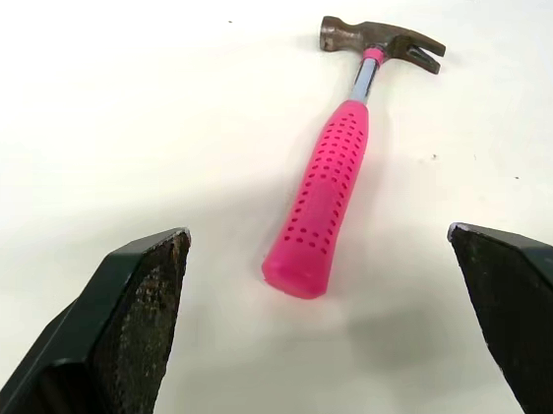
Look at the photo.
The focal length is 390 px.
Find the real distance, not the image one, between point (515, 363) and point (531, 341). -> 0.8 cm
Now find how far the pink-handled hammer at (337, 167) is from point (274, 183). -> 2.6 cm
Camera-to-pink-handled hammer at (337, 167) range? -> 14.9 cm
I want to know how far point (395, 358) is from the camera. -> 11.2 cm
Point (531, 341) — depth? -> 6.9 cm
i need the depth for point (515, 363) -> 7.5 cm
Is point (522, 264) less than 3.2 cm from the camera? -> no
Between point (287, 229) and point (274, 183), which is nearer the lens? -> point (287, 229)
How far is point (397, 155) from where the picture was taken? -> 16.3 cm
